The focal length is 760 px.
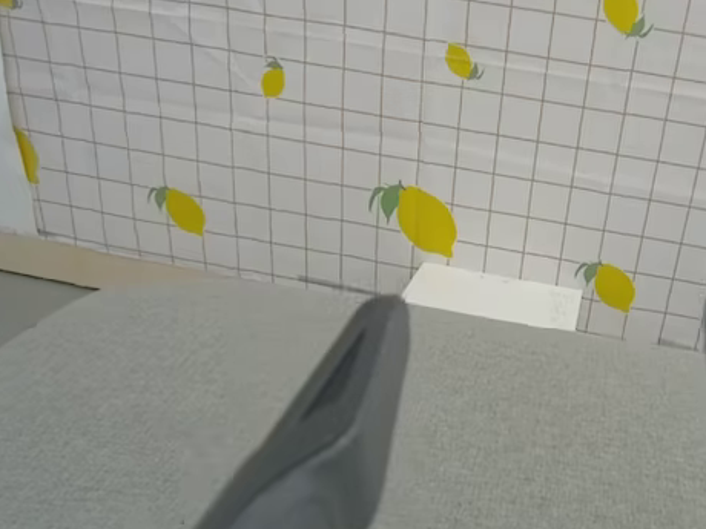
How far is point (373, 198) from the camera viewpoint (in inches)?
39.37

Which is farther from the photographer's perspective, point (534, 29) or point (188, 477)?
point (534, 29)

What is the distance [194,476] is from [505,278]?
0.70 m

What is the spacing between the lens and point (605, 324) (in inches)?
37.40

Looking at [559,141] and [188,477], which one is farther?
[559,141]

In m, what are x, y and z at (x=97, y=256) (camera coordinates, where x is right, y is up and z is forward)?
(-0.365, 0.012, 1.206)

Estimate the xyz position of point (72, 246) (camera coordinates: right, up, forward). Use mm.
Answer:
(-402, 28, 1214)

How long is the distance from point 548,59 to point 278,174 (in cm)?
39.1

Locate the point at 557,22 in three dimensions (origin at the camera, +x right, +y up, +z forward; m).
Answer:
(0.231, 0.279, 0.821)

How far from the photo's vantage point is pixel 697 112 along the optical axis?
2.638 feet

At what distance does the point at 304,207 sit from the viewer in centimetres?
104.3

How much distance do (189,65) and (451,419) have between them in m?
0.77

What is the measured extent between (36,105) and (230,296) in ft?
2.44

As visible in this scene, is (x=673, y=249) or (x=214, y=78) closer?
(x=673, y=249)

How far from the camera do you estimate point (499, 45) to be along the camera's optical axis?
855 mm

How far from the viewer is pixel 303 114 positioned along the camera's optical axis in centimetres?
98.2

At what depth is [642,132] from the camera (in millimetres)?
836

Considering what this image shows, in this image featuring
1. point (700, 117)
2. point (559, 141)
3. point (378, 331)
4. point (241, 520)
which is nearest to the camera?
point (241, 520)

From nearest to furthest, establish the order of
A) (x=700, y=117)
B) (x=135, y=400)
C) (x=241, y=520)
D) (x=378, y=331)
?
(x=241, y=520) < (x=378, y=331) < (x=135, y=400) < (x=700, y=117)

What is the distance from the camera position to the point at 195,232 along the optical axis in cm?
112.5

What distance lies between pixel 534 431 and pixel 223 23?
2.497 feet

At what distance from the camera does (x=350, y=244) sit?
1.04 meters

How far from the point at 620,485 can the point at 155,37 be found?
2.860 feet
